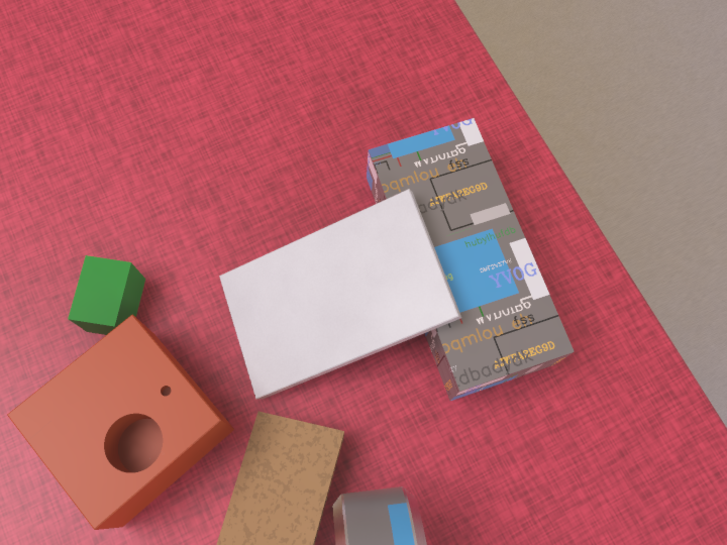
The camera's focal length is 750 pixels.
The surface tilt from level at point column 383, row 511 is 53 degrees.
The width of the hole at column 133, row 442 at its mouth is 26 mm.
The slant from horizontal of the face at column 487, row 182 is 0 degrees.
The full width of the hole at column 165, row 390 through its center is 5 mm.
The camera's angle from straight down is 17 degrees.
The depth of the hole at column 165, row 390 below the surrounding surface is 5 mm.
